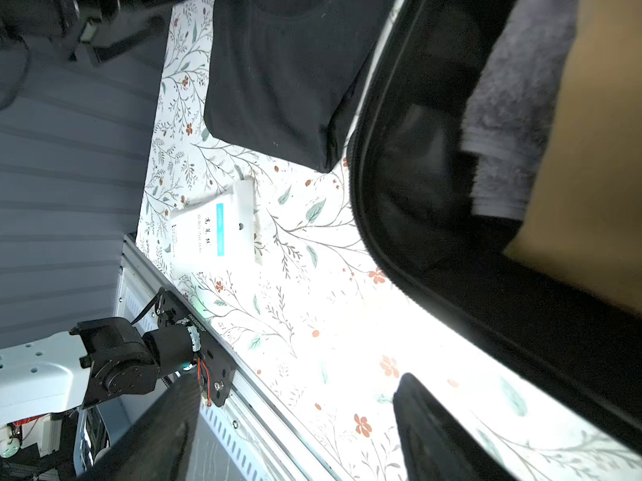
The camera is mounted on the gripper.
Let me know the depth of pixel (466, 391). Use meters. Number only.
0.213
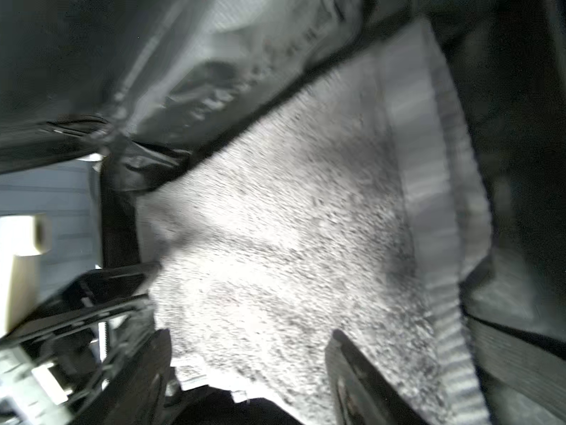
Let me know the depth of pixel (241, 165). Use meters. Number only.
0.186
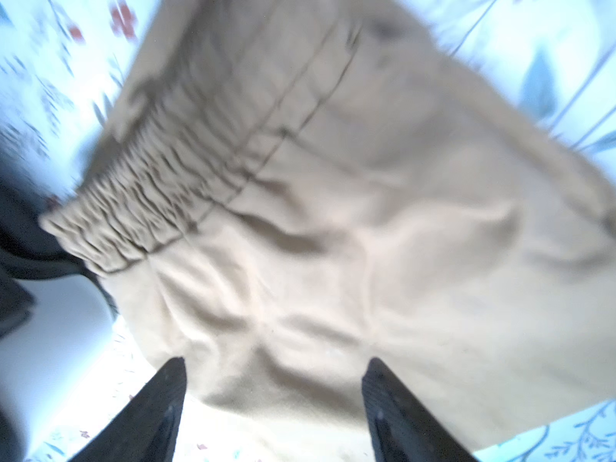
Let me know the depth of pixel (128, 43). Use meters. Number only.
0.129
